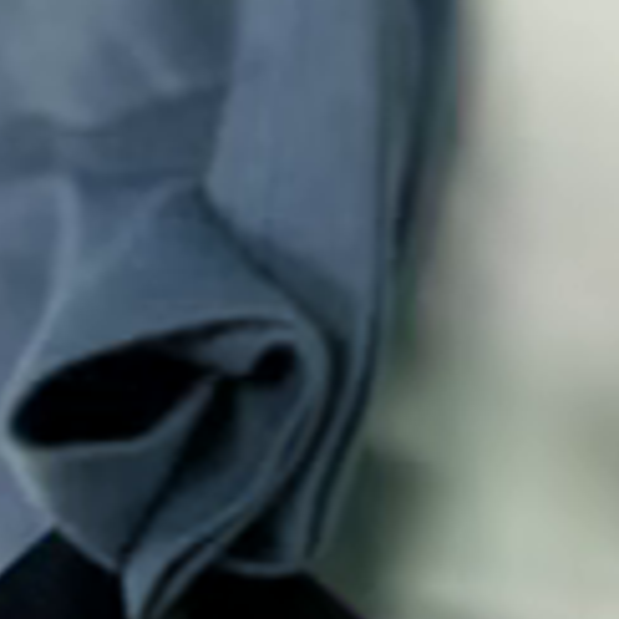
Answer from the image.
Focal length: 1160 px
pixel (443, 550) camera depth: 18cm.
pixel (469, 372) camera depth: 16cm.
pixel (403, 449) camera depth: 17cm.
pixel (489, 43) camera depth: 13cm.
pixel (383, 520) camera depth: 18cm.
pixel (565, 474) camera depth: 16cm.
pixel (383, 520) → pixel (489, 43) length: 8cm.
